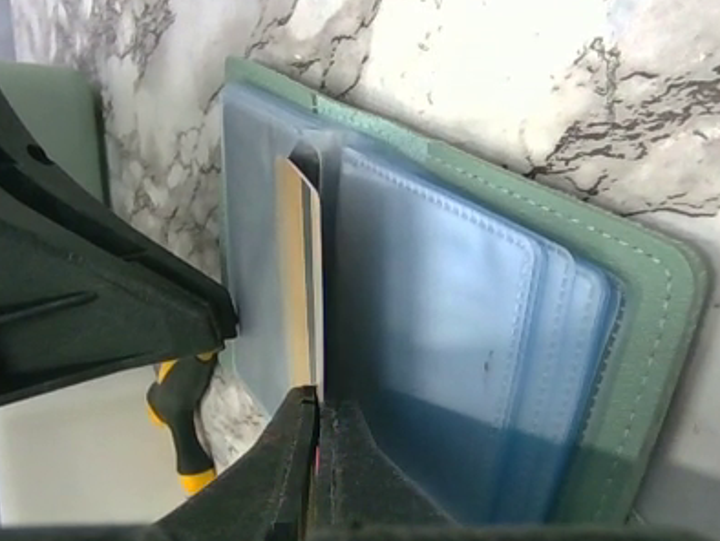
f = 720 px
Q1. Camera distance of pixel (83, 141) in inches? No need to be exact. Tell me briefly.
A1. Looks like 16 inches.

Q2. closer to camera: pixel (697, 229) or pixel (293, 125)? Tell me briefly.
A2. Pixel (697, 229), it seems.

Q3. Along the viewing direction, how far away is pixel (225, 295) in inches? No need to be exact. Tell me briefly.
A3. Around 9 inches.

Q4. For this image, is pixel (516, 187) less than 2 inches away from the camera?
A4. no

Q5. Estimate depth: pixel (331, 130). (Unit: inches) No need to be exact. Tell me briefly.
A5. Approximately 6 inches.

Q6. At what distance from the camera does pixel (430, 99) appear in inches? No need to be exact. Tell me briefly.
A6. 6 inches from the camera.

